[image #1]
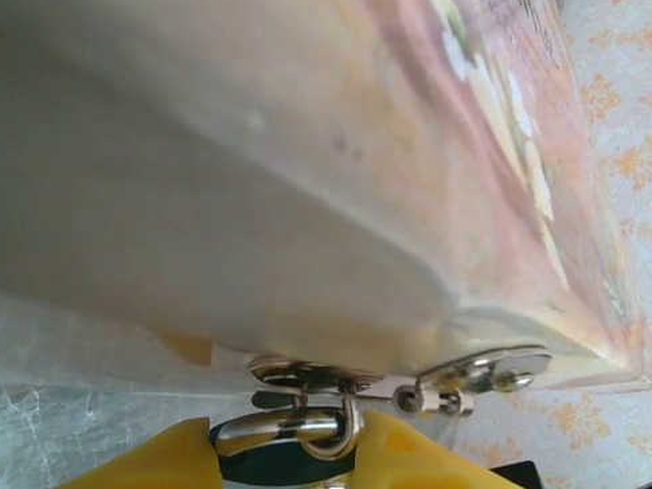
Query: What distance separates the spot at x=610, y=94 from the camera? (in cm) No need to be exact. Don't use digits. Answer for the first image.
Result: sixty-two centimetres
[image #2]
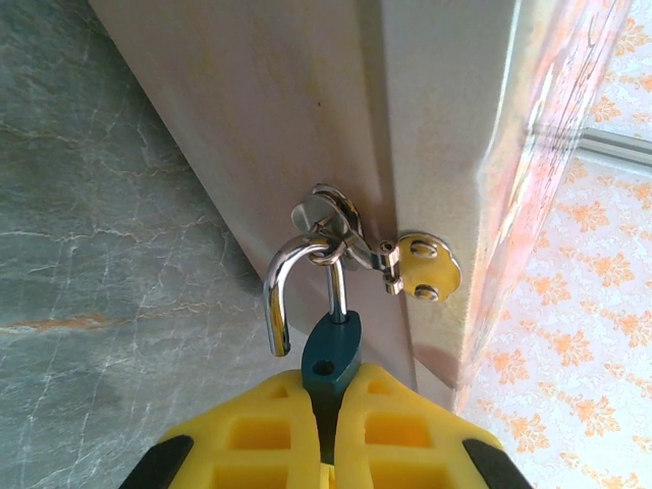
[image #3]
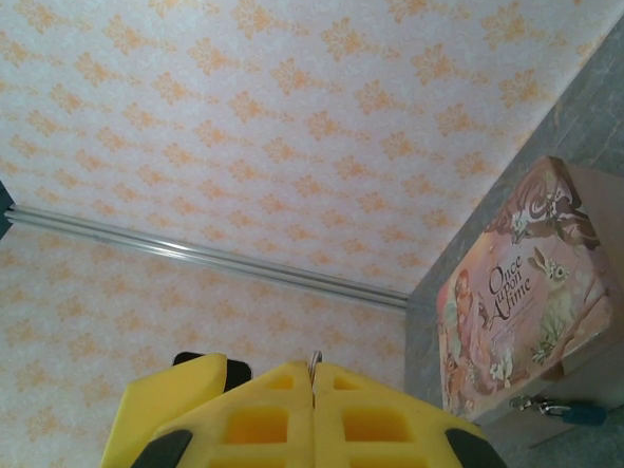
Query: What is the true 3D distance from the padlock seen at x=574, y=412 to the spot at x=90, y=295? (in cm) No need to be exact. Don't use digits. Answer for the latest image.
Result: eighty-eight centimetres
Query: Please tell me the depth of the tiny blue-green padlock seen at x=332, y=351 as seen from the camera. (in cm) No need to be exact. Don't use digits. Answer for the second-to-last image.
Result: eight centimetres
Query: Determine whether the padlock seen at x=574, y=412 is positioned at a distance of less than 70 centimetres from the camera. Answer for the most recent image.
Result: yes
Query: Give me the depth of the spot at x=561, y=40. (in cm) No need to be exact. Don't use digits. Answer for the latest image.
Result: forty-nine centimetres
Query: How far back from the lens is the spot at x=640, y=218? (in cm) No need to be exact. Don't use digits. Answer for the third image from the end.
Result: fifty-nine centimetres
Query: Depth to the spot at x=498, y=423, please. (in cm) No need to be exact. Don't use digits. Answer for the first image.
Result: sixty-two centimetres
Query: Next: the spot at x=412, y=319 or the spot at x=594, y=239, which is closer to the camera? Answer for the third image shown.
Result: the spot at x=594, y=239
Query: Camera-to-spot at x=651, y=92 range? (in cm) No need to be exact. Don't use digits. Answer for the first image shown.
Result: sixty centimetres
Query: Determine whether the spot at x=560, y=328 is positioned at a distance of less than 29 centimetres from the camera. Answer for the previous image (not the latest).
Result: no
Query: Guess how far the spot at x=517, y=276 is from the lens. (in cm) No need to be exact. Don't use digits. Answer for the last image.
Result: thirty-six centimetres
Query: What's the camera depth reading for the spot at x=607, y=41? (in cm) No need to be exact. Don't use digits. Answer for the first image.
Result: sixty-three centimetres
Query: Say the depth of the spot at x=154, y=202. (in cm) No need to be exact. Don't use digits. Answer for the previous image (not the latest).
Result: thirteen centimetres
